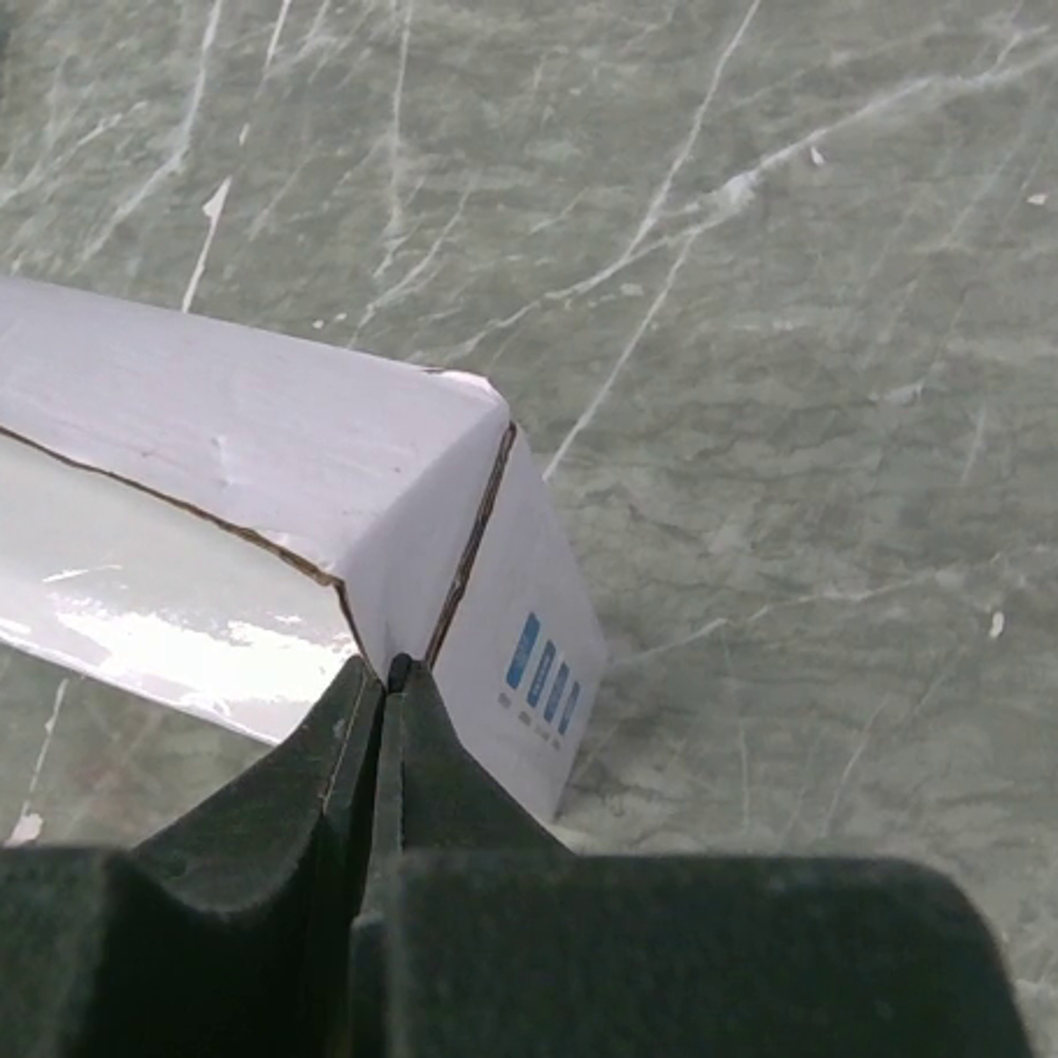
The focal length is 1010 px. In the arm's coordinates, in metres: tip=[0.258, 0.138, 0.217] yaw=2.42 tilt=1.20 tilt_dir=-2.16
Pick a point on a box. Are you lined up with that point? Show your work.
Box: pixel (212, 505)
Where the gripper would land if lowered vertically: (620, 789)
Error right in the picture ≈ -0.023 m
Error up in the picture ≈ 0.025 m
Picture right, in the arm's axes = (cos(yaw), sin(yaw)) = (cos(2.42), sin(2.42)) = (-0.751, 0.661)
Picture up, in the arm's axes = (-sin(yaw), cos(yaw)) = (-0.661, -0.751)
Move = error right × picture right + error up × picture up = -0.023 × (-0.751, 0.661) + 0.025 × (-0.661, -0.751) = (0.001, -0.034) m
Target = tip + move = (0.258, 0.138) + (0.001, -0.034) = (0.259, 0.104) m
Distance to move = √(0.001² + (-0.034)²) = 0.034 m
Lined up (within 0.02 m)? 0.034 ≥ 0.02, so no
